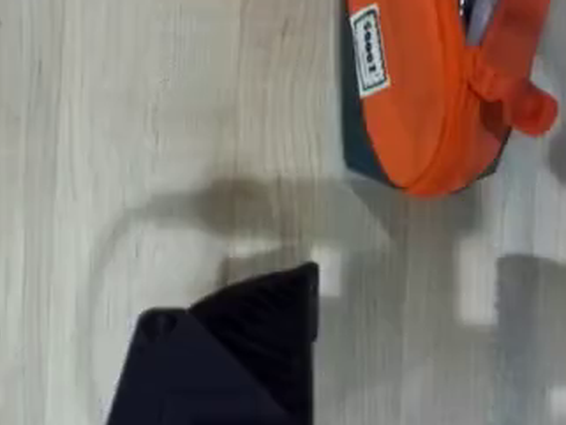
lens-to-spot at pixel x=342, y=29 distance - 336 mm.
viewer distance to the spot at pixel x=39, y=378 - 336 mm.
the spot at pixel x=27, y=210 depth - 341 mm.
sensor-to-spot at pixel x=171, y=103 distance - 339 mm.
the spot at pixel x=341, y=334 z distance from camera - 326 mm.
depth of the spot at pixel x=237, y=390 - 136 mm.
